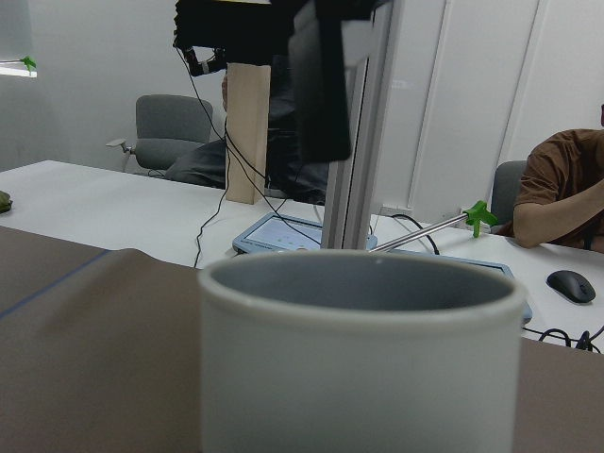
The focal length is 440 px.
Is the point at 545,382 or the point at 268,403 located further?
the point at 545,382

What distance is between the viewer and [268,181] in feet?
5.116

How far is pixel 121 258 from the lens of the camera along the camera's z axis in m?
0.705

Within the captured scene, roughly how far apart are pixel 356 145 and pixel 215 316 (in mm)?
473

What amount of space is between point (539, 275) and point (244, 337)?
1.090 m

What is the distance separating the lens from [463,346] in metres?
0.096

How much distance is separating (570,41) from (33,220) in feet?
7.697

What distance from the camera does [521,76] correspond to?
2.166 meters

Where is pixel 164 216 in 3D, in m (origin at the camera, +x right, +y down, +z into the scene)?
(-0.370, -0.023, 1.166)

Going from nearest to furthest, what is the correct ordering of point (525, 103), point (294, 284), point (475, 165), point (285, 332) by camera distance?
point (285, 332), point (294, 284), point (525, 103), point (475, 165)

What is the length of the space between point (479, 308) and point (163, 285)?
0.603m

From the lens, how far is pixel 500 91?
2212 millimetres

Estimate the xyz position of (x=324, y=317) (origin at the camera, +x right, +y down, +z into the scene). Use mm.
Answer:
(4, 18, 86)

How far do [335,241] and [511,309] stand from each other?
477 millimetres

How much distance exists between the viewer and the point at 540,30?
2.082 meters

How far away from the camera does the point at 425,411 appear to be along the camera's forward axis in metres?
0.091

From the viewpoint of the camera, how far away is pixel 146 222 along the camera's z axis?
3.684 feet

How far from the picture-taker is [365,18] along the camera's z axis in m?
0.300

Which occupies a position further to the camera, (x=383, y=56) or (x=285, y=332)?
(x=383, y=56)

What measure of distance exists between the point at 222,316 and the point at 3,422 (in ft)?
1.419

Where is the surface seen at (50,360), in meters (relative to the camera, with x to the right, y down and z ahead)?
(-0.281, 0.151, 0.484)

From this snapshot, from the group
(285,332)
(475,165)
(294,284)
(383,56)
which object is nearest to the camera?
(285,332)

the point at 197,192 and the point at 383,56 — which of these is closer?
the point at 383,56
